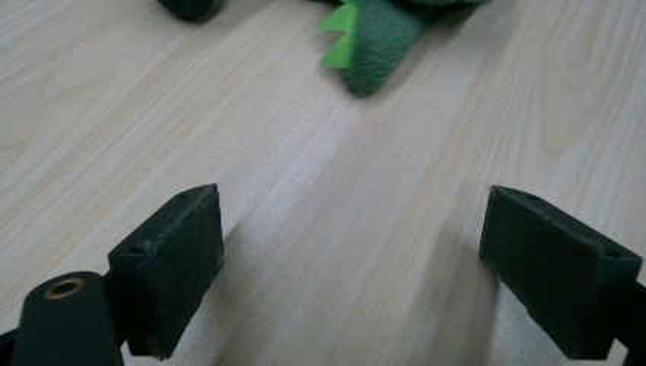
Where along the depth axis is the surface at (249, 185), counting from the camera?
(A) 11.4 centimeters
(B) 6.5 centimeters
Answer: A
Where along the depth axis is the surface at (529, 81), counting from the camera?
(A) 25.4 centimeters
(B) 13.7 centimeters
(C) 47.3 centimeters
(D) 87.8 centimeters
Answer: B
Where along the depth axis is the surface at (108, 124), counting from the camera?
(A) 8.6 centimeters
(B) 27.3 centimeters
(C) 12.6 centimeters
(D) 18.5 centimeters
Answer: C
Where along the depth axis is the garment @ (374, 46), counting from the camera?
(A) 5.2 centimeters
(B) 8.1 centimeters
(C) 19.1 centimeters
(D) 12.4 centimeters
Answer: D
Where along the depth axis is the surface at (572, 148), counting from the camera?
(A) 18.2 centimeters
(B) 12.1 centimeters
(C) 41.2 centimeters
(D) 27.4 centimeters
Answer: B
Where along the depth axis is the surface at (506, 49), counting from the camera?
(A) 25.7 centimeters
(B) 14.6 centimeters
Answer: B
